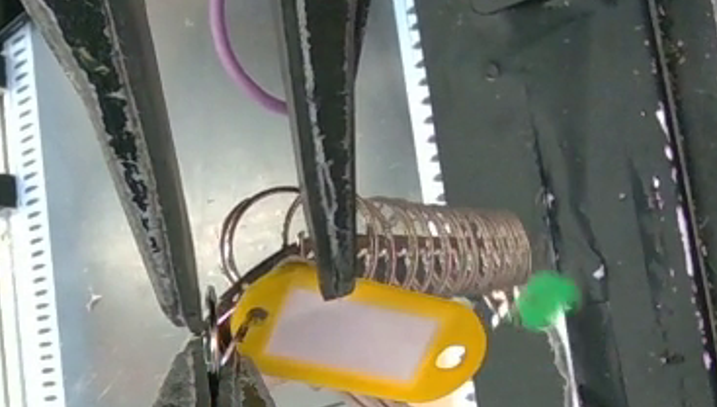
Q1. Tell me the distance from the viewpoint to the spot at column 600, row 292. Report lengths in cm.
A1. 42.5 centimetres

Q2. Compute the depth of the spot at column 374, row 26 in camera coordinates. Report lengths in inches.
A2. 20.0 inches

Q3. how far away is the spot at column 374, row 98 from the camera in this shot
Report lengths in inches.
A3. 19.8 inches

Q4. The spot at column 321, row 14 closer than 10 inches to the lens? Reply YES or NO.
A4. YES

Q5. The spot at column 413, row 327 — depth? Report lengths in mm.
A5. 153 millimetres

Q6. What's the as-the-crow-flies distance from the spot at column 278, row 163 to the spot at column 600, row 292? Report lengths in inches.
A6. 8.3 inches

